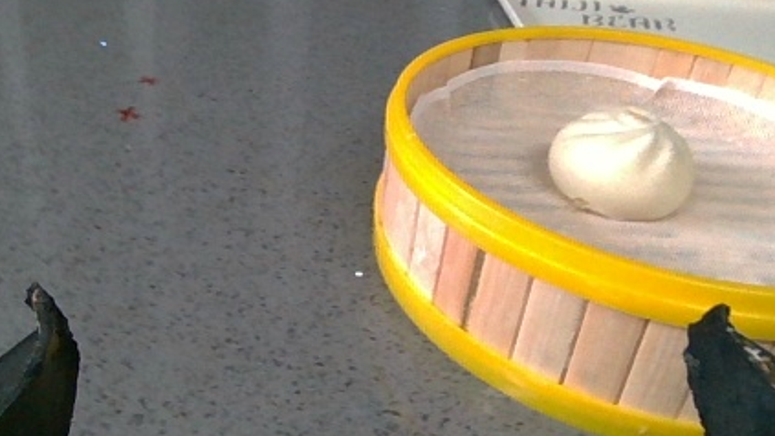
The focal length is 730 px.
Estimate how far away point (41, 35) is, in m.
0.535
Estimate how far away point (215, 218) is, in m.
0.341
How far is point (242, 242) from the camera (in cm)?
32.6
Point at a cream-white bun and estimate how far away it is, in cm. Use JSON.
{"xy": [623, 165], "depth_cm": 29.5}
